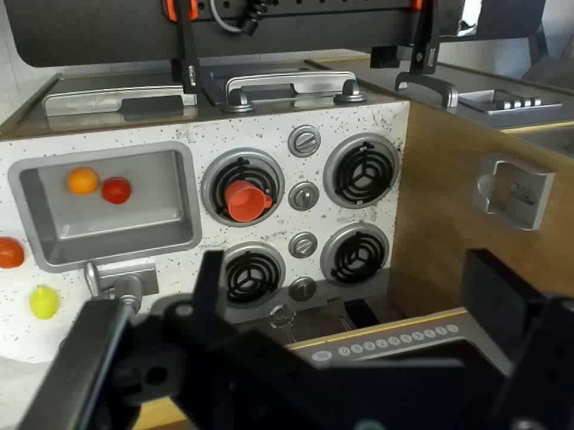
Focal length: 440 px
How far is the surface at <70, 405> to the surface at <266, 233>?
645 mm.
need distance the surface at <73, 163> to the surface at <151, 146>
111 mm.
Need depth of the surface at <103, 364> from the camera.
89 mm.
Estimate the true distance between the surface at <215, 104> and the surface at <143, 253>.
265 mm.
If you measured from the camera, would the surface at <70, 405> or the surface at <143, 253> be closer?
The surface at <70, 405>.
please estimate depth for the surface at <73, 163>
614 mm.
Say the depth of the surface at <215, 104>.
710 mm.
